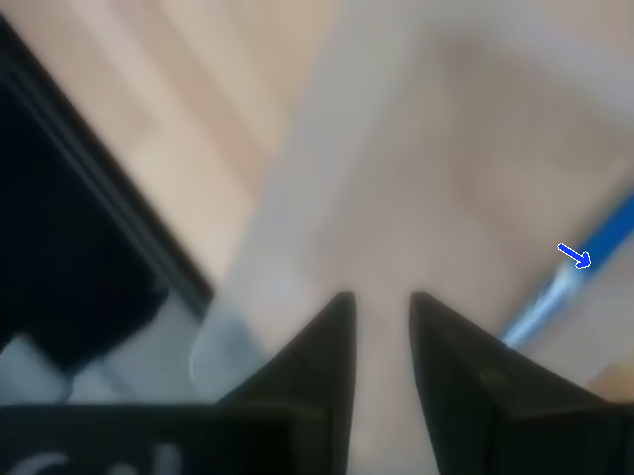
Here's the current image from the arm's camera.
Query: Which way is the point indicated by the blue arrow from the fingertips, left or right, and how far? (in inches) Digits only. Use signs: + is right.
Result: 3.7
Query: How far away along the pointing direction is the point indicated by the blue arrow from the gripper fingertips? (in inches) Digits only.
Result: 3.0
